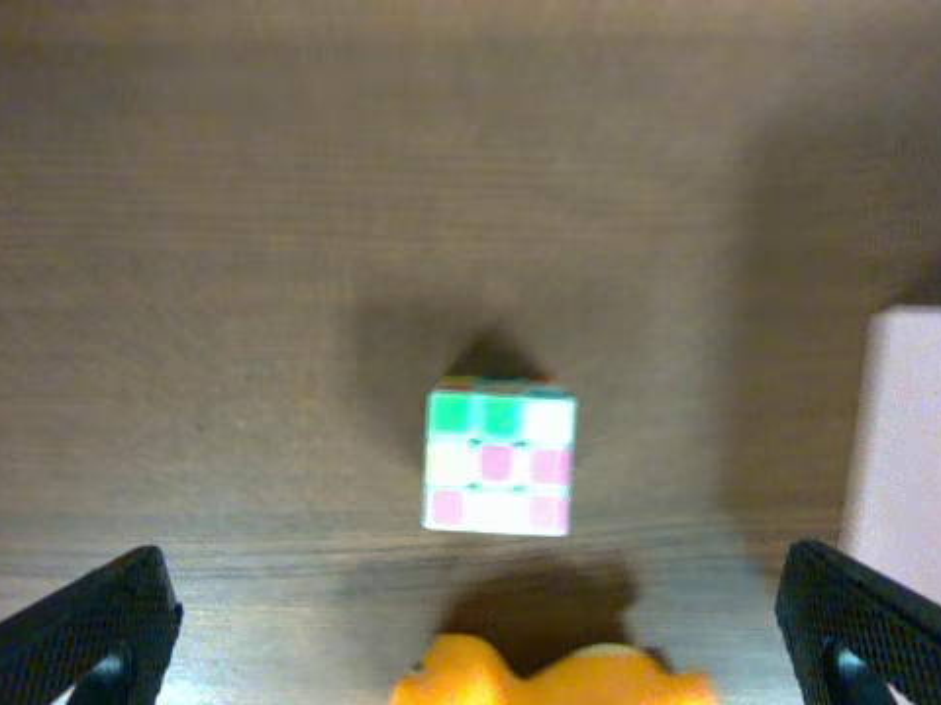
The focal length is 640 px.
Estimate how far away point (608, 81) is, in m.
0.29
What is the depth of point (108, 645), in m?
0.08
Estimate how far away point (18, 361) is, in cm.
30.9
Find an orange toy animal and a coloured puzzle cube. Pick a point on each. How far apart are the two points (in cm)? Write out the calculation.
Orange toy animal: pixel (606, 674), depth ≈ 27.2 cm
Coloured puzzle cube: pixel (496, 420), depth ≈ 24.9 cm
Gap in the image plane ≈ 12.2 cm
Depth gap = 27.2 − 24.9 = 2.3 cm
Distance = √(gap in the image plane² + depth gap²) = √(12.2² + 2.3²) = 12.4 cm
